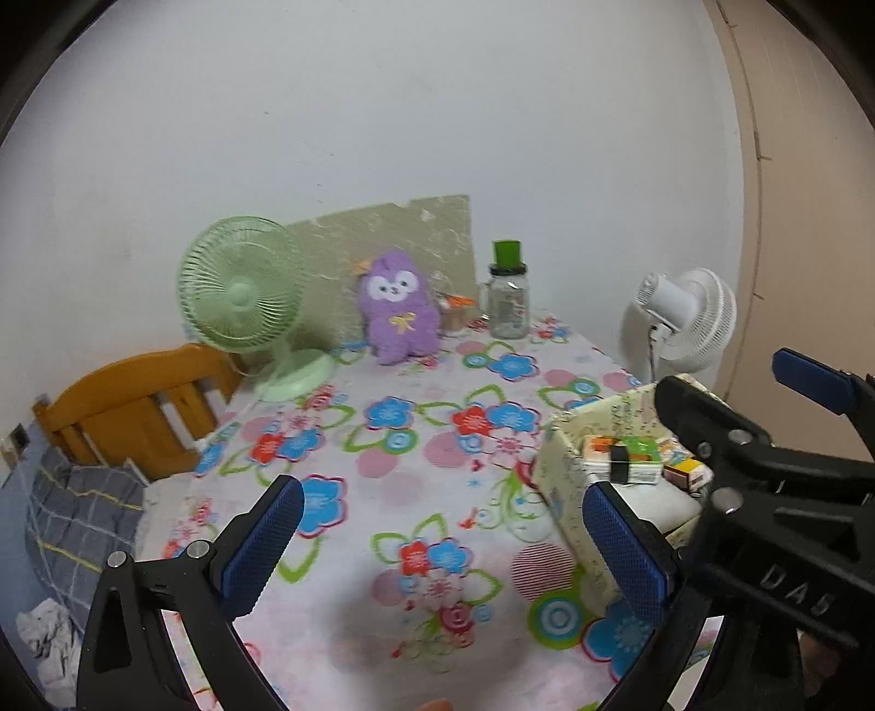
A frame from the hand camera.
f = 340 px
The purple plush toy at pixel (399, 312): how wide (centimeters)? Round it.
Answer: 13 cm.
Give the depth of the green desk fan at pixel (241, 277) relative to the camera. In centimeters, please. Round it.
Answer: 40 cm.
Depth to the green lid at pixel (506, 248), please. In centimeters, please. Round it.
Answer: 57 cm.
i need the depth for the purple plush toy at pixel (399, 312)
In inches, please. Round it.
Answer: 23 in.
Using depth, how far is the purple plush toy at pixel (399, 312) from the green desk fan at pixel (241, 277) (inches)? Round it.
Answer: 11 in.
